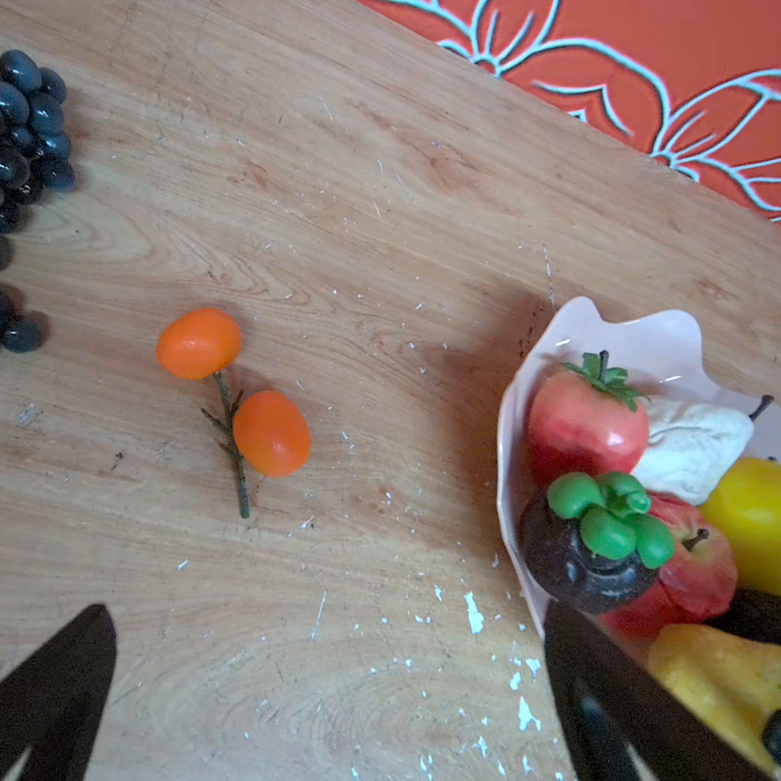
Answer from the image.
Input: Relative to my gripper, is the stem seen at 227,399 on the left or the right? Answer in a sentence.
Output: Aligning the TCP with the stem seen at 227,399 requires a shift to the left.
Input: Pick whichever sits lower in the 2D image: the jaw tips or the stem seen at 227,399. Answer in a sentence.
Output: In the 2D image, the jaw tips appear lower than the stem seen at 227,399.
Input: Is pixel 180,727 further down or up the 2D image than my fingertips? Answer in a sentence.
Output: In the 2D image, pixel 180,727 appears further down.
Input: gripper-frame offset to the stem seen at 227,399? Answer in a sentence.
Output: In the gripper's frame, the offset from the fingertips to the stem seen at 227,399 is 2.0 inches left, 1.2 inches down and 5.9 inches forward.
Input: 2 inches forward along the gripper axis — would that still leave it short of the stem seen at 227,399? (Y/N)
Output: Y
